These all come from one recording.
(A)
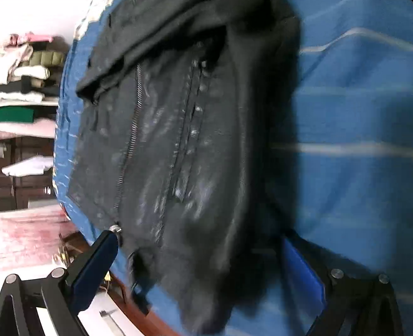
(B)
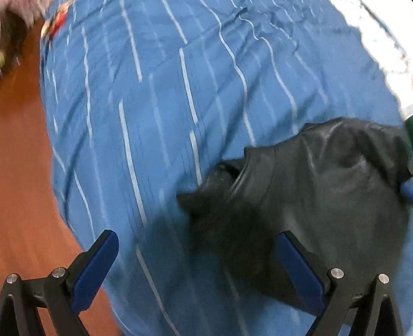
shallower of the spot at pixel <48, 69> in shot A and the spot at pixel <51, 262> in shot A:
The spot at pixel <48, 69> in shot A
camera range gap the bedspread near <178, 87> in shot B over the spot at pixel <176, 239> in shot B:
3 cm
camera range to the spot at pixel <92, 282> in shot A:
7 cm
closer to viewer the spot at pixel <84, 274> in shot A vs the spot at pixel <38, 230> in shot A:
The spot at pixel <84, 274> in shot A
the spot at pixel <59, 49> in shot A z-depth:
131 cm
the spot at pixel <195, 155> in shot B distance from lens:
18 cm
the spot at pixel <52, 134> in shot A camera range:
128 cm
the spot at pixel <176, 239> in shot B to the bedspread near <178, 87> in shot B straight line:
15 cm
